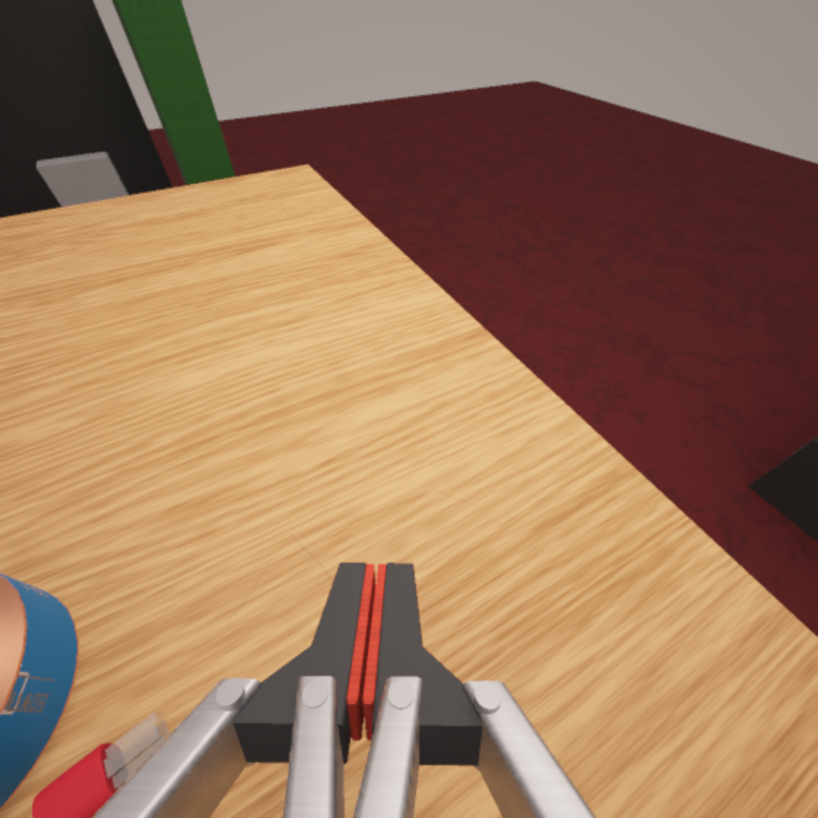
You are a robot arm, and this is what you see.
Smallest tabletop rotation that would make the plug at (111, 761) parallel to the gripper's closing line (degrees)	40
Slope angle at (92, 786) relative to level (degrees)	2
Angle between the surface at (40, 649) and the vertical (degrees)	0
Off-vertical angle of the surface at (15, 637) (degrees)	44
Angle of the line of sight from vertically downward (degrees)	40
